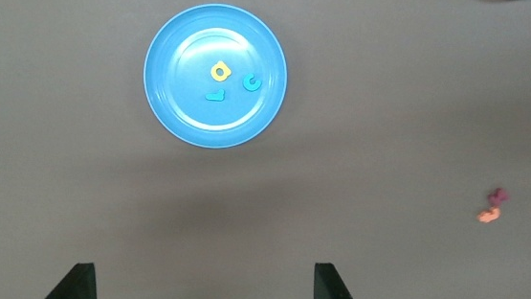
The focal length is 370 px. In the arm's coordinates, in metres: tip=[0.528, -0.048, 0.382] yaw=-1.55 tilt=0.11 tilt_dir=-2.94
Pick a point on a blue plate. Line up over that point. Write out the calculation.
Blue plate: at (214, 68)
Spot straight below the gripper: (217, 122)
Gap right in the image ≈ -0.002 m
Gap up in the image ≈ 0.077 m
Image right, in the arm's axes = (cos(yaw), sin(yaw)) = (cos(-1.55), sin(-1.55)) = (0.021, -1.000)
Image up, in the arm's axes = (-sin(yaw), cos(yaw)) = (1.000, 0.021)
Move = gap right × image right + gap up × image up = -0.002 × (0.021, -1.000) + 0.077 × (1.000, 0.021) = (0.077, 0.004) m
New position = tip + move = (0.528, -0.048) + (0.077, 0.004) = (0.605, -0.044) m
Distance to move = √(0.077² + 0.004²) = 0.077 m
Lined up before moving (within 0.02 m)? 0.077 ≥ 0.02, so no
